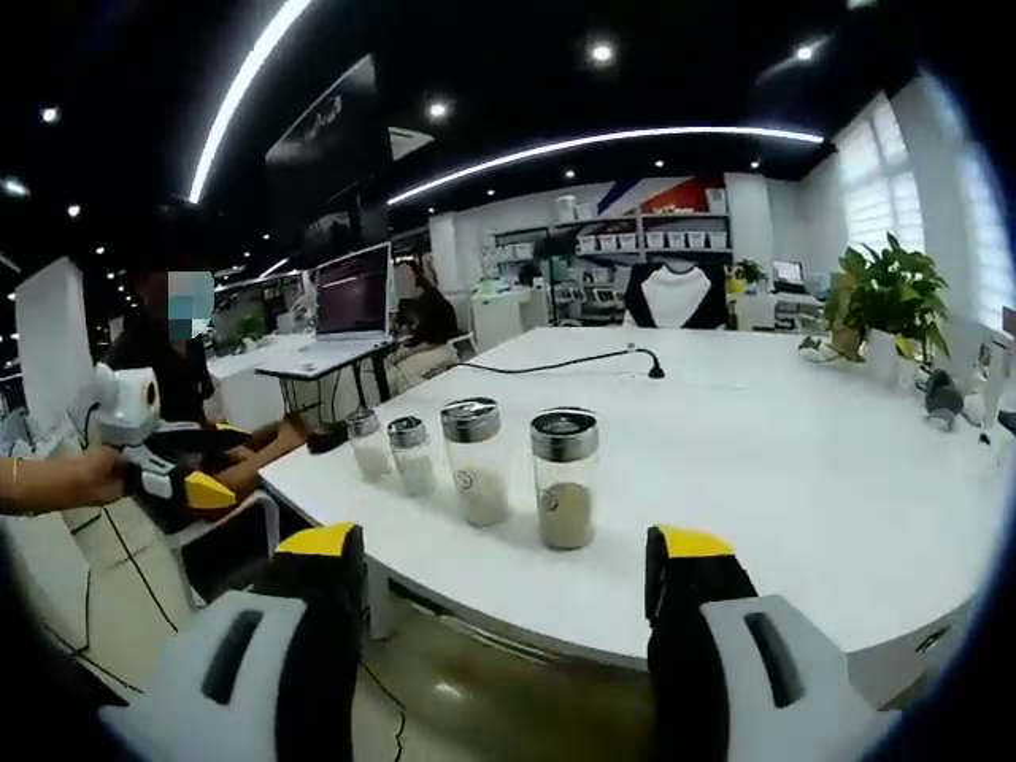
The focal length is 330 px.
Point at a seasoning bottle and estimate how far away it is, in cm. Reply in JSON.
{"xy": [470, 421], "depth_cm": 28.7}
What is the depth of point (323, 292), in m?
0.910
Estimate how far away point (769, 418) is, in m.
0.424
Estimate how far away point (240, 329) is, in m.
2.335
